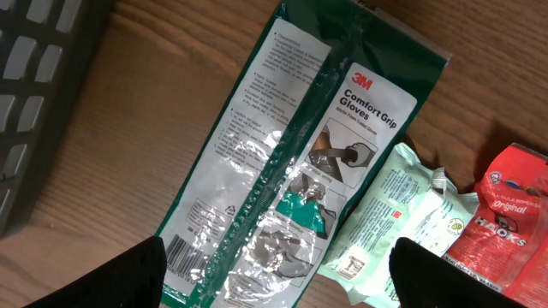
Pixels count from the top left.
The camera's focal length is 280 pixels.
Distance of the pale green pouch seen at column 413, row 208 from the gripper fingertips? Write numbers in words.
six inches
